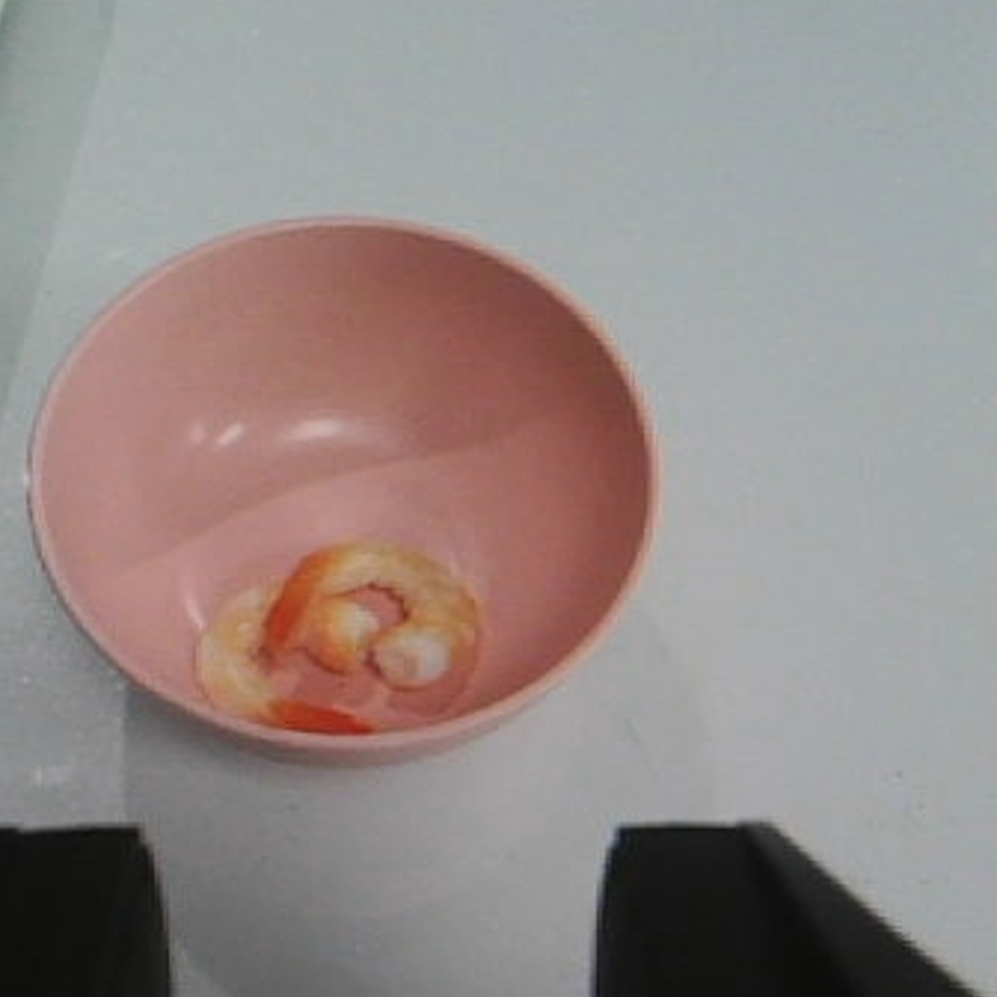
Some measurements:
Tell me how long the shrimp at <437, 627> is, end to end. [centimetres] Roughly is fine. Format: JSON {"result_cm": 5}
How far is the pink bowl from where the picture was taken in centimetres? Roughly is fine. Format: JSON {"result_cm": 36}
